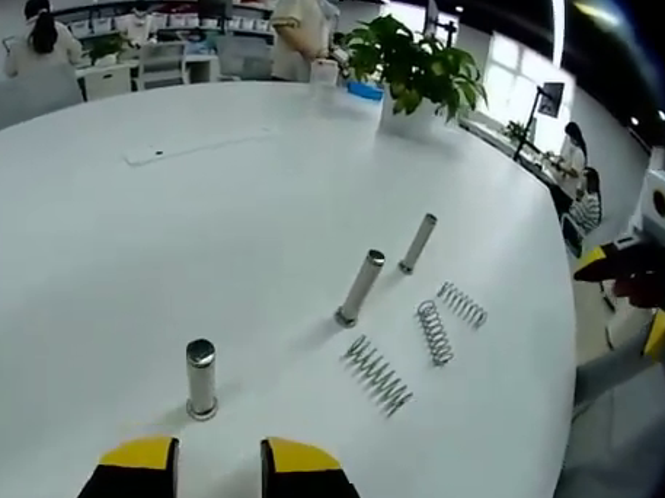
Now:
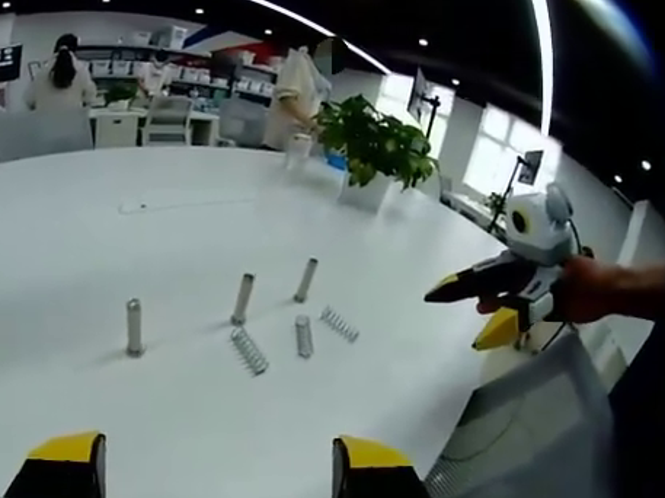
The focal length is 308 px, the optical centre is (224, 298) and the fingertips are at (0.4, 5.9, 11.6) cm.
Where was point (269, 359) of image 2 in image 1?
[403, 378]
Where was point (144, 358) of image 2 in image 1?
[221, 417]
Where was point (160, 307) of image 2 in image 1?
[226, 308]
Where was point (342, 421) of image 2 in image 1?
[509, 447]
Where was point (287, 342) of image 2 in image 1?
[414, 345]
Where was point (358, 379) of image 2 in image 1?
[503, 384]
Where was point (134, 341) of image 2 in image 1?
[200, 399]
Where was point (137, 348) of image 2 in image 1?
[206, 407]
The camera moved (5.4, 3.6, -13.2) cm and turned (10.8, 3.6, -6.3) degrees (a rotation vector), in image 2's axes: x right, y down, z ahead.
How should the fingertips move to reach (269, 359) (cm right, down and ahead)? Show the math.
In image 1: (403, 378)
Lens distortion: too large to triangulate
Estimated depth ≈ 29.7 cm
Right of the camera = (x - centre x) · depth / focal length = (269 - 224) · 29.7 / 308 = 4.3 cm
Down from the camera = (y - centre y) · depth / focal length = (359 - 298) · 29.7 / 308 = 5.9 cm
Offset = (right, down, depth) - fingertips = (4.3, 5.9, 29.7) - (0.4, 5.9, 11.6) = (3.9, 0.0, 18.1) cm
Between the fingers? no
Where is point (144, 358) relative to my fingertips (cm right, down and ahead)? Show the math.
In image 1: (221, 417)
Lens distortion: small
Corrected for the turn = (221, 417) rotated by (-10.8, -3.6, 6.3) degrees = (183, 488)
Shift in y = 488 - 358 = 130 px
Pixels from centre = 488 - 298 = 190 px
Depth = (focal length · move down - pixels from centre · move ahead) / shift = (308 · 3.6 - 190 · (-13.2)) / 130 = (1108.8 - (-2508)) / 130 = 3616.8 / 130 = 27.8 cm
Right of the camera ≈ -7.5 cm
Down from the camera ≈ 5.6 cm
Offset = (right, down, depth) - fingertips = (-7.5, 5.6, 27.8) - (0.4, 5.9, 11.6) = (-7.9, -0.3, 16.2) cm
Between the fingers? no
